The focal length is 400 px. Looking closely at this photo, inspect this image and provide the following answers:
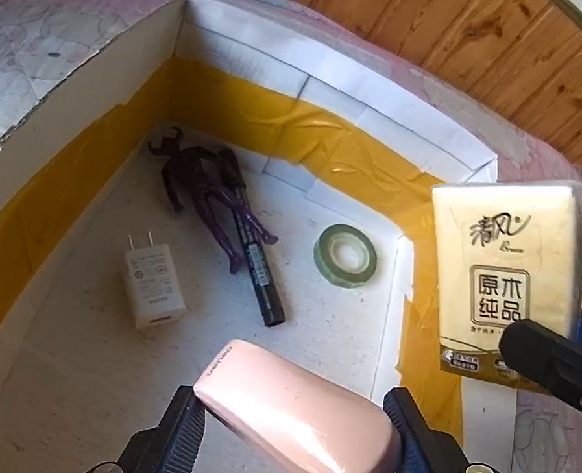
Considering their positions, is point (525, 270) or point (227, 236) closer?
point (525, 270)

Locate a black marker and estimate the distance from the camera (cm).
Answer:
(254, 256), 25.4 cm

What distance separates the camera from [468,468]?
7.0 cm

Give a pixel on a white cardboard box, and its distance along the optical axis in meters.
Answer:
[37, 120], 0.127 meters

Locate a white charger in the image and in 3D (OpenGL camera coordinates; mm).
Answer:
[154, 282], at (-76, -24, -213)

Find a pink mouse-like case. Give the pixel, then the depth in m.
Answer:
[296,433], 0.085 m

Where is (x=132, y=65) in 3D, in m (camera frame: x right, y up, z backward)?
(-0.084, 0.095, -0.190)

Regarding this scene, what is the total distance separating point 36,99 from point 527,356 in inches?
14.34

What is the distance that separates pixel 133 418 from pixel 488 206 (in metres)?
0.198

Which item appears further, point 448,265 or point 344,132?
point 344,132

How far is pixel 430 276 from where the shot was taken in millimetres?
255

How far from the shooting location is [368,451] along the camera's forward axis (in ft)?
0.270

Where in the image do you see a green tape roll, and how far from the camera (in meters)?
[346,254], 0.291 meters

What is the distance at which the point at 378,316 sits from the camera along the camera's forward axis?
280 mm

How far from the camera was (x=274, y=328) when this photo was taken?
0.813 ft

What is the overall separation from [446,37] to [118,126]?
477 millimetres

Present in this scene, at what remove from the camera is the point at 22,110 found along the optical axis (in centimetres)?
26.1

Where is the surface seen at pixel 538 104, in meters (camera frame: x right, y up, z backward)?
(0.399, 0.231, -0.543)

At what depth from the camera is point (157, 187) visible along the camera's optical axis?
269 mm

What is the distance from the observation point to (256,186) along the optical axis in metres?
0.298

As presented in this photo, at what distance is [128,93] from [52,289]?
122mm

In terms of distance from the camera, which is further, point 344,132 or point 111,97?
point 344,132
